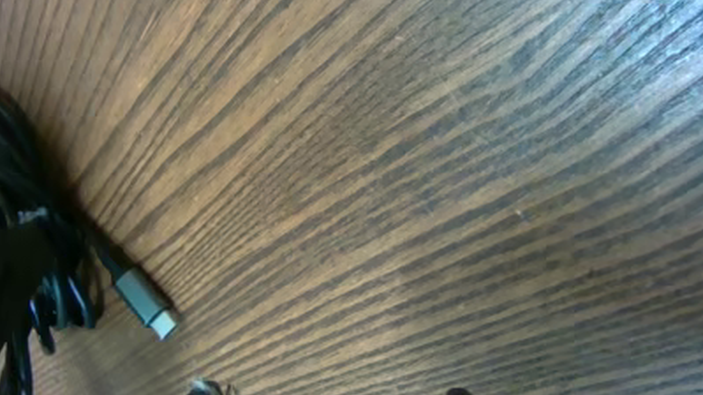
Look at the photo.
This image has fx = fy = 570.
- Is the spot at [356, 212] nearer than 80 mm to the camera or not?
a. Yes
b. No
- b.
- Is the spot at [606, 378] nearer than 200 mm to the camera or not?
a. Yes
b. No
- a.
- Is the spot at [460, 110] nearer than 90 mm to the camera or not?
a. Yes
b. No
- b.
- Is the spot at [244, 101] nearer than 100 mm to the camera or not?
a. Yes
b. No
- b.
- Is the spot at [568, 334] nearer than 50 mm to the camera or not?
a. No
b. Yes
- a.
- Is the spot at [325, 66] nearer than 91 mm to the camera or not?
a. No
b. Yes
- a.
